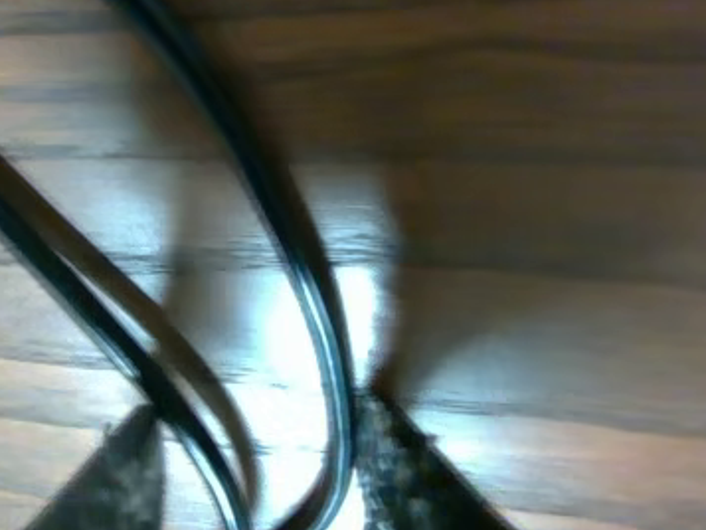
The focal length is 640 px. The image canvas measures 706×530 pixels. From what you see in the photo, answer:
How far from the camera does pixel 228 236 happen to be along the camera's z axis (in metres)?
0.081

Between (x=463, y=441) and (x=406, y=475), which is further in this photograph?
(x=463, y=441)

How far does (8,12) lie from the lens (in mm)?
65

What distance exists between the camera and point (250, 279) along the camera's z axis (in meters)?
0.085

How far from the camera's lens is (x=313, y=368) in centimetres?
9.3

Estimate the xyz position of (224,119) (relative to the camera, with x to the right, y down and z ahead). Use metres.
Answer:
(-0.015, -0.017, 0.071)

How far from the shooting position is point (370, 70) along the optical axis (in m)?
0.069

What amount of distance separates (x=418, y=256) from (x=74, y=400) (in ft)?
0.195

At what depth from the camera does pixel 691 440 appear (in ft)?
0.323

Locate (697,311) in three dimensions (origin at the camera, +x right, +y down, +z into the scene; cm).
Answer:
(4.1, 0.6, 8.6)

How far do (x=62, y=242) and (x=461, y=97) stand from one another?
0.177 ft

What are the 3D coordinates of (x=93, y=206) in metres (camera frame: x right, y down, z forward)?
(-0.033, -0.007, 0.079)

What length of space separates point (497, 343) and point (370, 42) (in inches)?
1.72

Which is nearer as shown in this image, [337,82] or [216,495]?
[337,82]

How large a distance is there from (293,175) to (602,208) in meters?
0.036

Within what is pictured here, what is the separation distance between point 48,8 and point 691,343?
8.8cm

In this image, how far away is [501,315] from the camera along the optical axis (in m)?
0.087

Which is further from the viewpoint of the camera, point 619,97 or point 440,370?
point 440,370

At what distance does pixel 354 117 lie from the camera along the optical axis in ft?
0.237

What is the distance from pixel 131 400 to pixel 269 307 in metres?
0.030

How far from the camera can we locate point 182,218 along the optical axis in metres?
0.080
